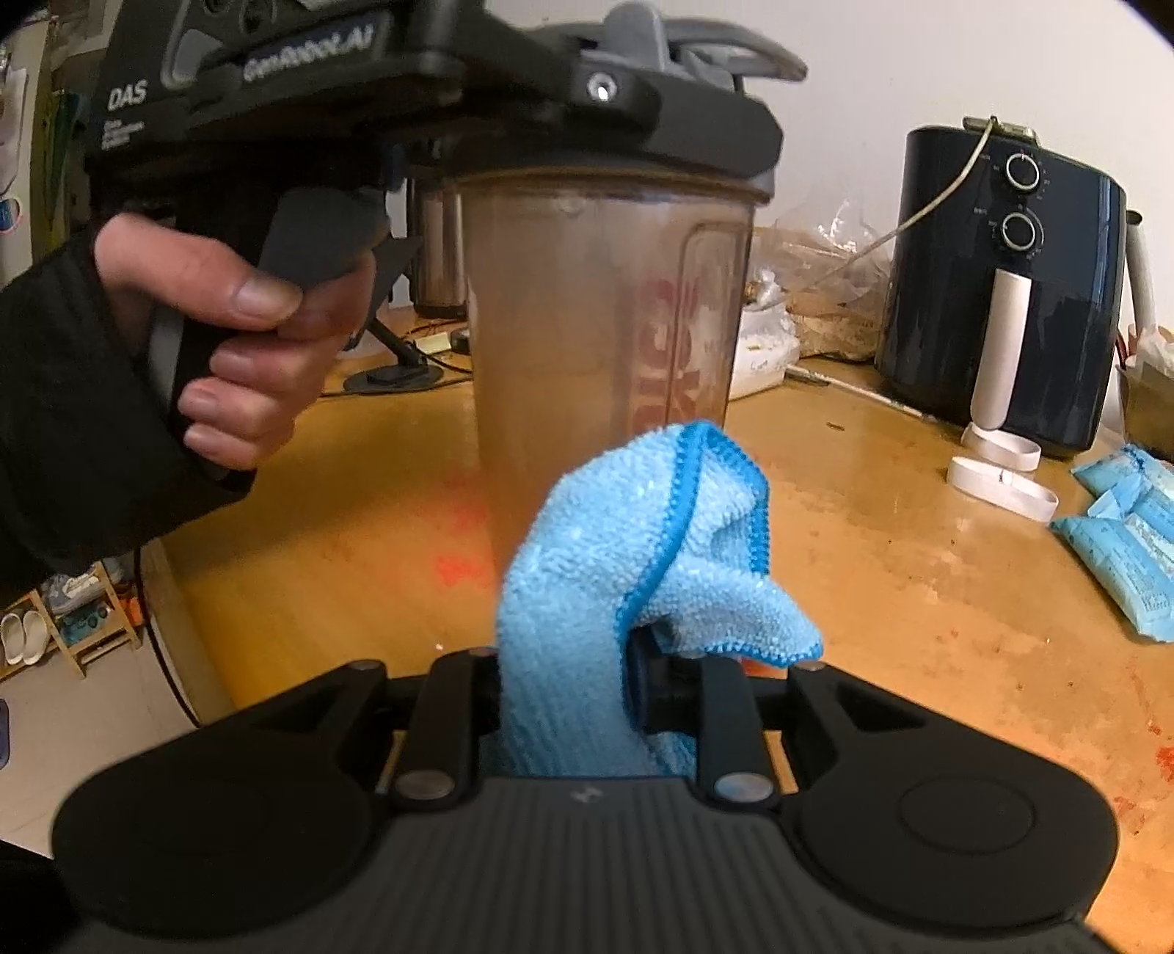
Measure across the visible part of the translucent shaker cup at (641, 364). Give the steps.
Actual span ≈ 7.5 cm
Opposite edges: (474, 375), (733, 358)
Span in pixels = sqrt((733 - 474)^2 + (375 - 358)^2) = 260 px
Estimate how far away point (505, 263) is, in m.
0.128
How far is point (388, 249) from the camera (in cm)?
42.3
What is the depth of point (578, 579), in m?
0.098
